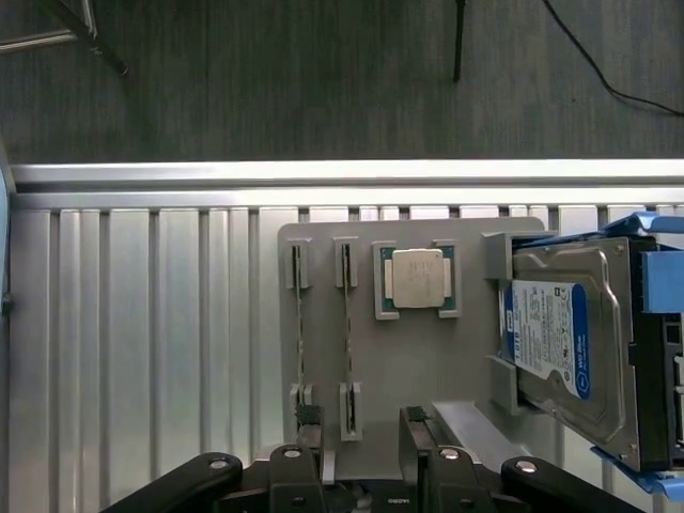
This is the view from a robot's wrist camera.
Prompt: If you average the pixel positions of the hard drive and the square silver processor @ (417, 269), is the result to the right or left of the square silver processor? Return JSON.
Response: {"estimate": "right"}

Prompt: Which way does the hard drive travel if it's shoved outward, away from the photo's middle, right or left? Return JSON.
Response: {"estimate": "right"}

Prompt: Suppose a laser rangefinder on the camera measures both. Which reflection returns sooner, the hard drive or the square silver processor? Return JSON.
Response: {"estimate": "the hard drive"}

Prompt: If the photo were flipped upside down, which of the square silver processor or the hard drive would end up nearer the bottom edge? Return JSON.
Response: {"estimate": "the square silver processor"}

